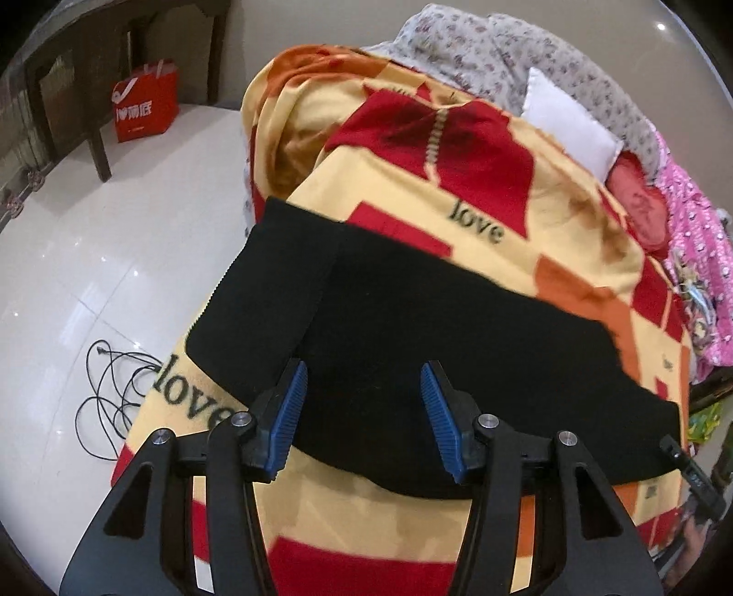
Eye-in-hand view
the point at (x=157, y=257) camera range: 686 mm
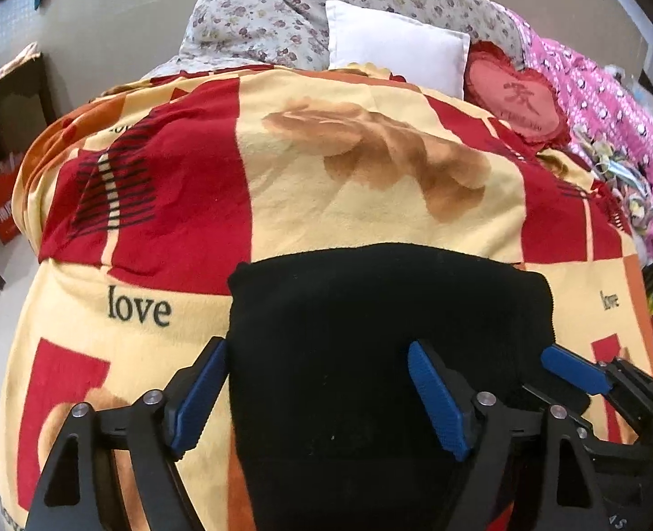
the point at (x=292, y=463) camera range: 89 mm
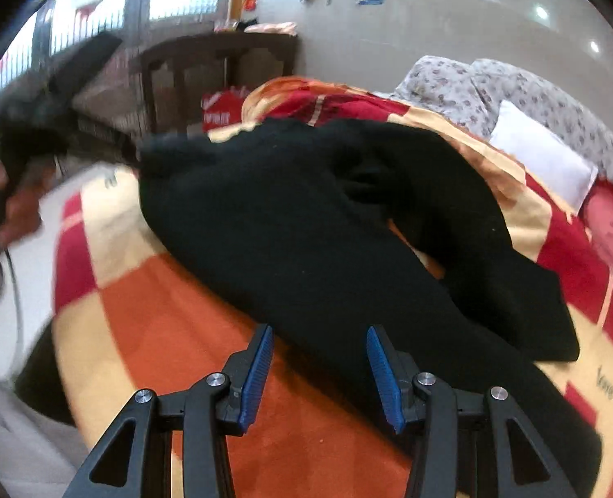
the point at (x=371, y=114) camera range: 332 mm
